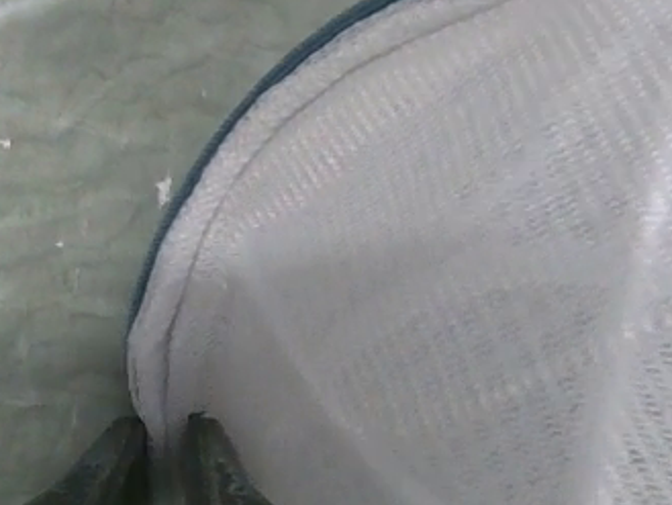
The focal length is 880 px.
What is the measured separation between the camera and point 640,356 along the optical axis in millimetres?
144

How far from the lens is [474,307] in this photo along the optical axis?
0.485 feet

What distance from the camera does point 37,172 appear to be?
0.13 metres

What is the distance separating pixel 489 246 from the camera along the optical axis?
0.15 metres

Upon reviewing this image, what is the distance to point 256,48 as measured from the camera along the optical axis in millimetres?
141

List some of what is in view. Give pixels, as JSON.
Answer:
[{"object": "white mesh", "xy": [664, 246]}]

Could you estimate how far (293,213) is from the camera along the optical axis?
14.6 cm

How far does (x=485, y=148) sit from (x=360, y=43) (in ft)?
0.08

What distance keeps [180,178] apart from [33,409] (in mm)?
45

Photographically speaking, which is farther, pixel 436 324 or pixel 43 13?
pixel 436 324

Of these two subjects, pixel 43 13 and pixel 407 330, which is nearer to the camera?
pixel 43 13

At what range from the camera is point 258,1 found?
14.0 centimetres

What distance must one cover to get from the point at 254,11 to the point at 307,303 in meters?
0.05

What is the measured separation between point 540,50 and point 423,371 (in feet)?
0.17

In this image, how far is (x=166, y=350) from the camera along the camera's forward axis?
14.2cm

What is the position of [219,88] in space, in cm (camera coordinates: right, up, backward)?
(-1.9, 2.5, -14.0)

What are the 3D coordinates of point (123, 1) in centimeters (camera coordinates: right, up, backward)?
(-3.2, 3.7, -13.2)
